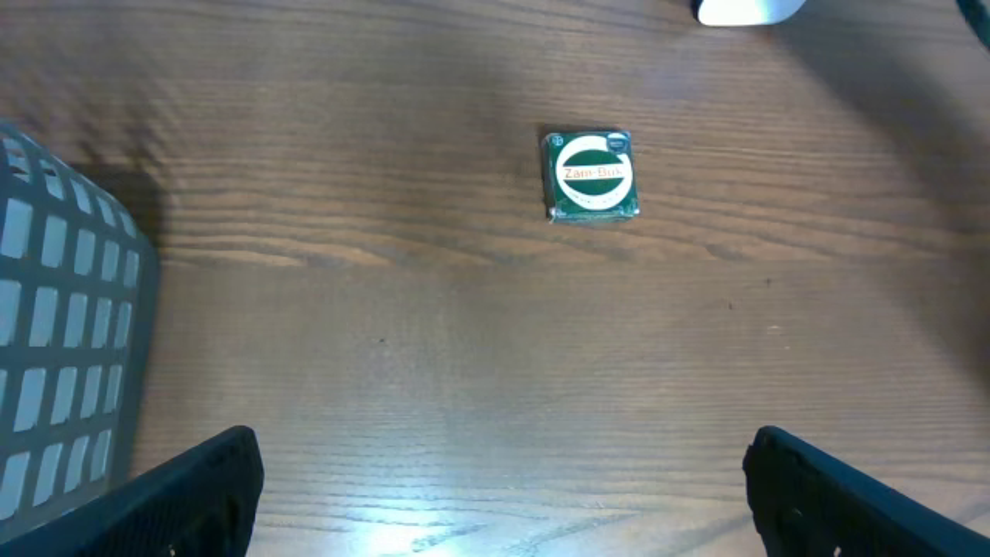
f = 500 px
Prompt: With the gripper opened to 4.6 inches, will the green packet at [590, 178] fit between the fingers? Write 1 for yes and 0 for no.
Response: 1

